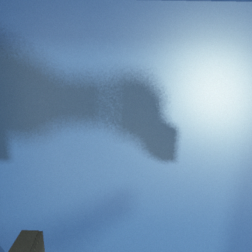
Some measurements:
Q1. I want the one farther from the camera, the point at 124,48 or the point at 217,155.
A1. point at 217,155

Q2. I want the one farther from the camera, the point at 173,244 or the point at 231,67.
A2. point at 173,244

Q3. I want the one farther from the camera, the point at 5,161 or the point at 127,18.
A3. point at 5,161

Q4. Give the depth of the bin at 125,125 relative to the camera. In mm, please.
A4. 182

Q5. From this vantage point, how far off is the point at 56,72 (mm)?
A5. 169

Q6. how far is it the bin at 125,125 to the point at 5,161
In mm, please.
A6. 86

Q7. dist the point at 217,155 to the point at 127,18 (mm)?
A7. 106

